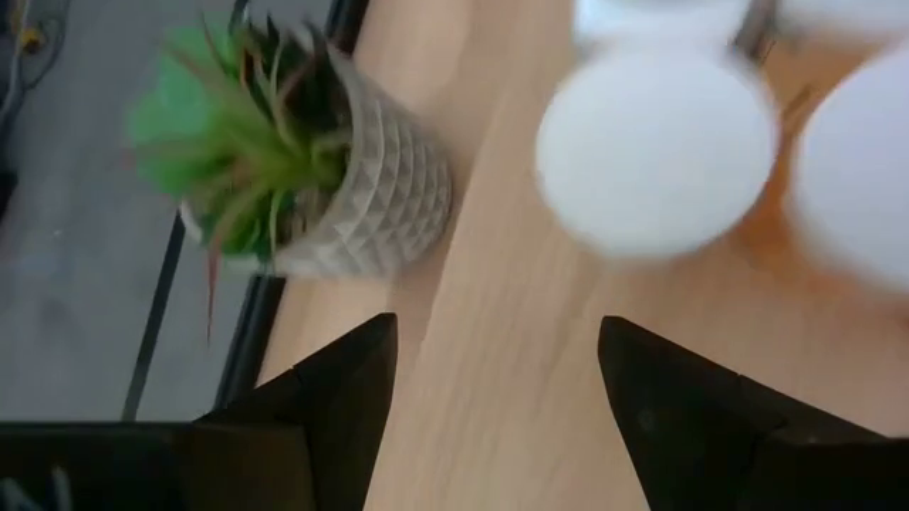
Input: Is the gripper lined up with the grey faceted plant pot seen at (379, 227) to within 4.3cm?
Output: nope
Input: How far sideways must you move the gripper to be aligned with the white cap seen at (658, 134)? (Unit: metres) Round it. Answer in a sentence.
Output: Compared with the fingertips, the white cap seen at (658, 134) sits off to the side by 0.03m right.
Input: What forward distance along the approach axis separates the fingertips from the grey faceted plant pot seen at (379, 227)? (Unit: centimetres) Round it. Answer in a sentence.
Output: Measured along the approach axis, the fingertips are short of the grey faceted plant pot seen at (379, 227) by 15cm.
